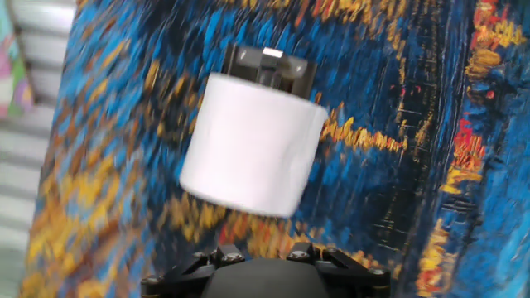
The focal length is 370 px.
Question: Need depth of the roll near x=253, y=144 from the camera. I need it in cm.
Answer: 31.7

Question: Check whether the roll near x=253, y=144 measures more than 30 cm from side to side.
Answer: no

